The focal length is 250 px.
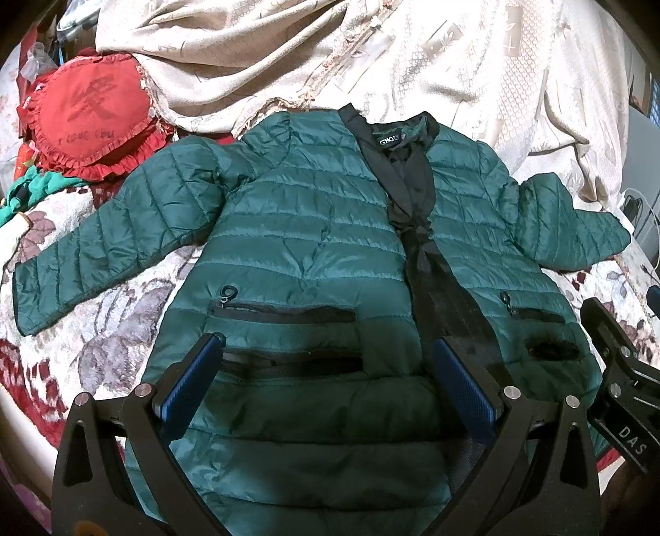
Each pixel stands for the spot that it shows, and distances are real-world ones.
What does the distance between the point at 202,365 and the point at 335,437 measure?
3.19 inches

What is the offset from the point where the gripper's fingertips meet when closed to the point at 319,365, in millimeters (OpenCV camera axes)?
(-5, 26, 24)

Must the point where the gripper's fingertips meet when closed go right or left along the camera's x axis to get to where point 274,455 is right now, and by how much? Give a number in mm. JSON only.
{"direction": "left", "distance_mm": 29}

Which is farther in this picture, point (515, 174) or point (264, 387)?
point (515, 174)

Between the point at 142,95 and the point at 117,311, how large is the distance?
0.441m

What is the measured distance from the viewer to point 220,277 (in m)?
0.202

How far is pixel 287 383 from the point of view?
145 millimetres

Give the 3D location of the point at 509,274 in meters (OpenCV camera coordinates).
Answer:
(0.214, 0.005, 0.244)

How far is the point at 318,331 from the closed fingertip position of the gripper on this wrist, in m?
0.047

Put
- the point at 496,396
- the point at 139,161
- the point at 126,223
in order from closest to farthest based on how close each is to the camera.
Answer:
the point at 496,396, the point at 126,223, the point at 139,161

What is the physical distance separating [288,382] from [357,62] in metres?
0.518

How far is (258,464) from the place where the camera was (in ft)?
0.343

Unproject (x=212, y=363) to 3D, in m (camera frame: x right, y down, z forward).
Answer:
(-0.051, 0.041, 0.099)

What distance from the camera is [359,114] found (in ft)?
1.241

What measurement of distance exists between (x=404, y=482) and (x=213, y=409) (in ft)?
0.392

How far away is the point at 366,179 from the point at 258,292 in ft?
0.796

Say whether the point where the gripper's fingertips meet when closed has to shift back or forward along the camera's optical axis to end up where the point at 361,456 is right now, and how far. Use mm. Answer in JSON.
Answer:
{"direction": "back", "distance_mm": 23}

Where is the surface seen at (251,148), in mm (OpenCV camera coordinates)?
(-118, -190, 350)

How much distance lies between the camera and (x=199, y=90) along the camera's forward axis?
0.347 meters

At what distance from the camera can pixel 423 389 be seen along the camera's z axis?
132 millimetres

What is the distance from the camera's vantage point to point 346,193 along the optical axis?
0.327 metres

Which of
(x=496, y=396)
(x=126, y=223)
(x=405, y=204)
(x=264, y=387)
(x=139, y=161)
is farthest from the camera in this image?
(x=139, y=161)

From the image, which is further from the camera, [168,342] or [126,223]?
[126,223]

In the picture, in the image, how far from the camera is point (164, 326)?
0.166 meters

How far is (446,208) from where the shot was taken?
0.336m

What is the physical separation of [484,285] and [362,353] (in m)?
0.155
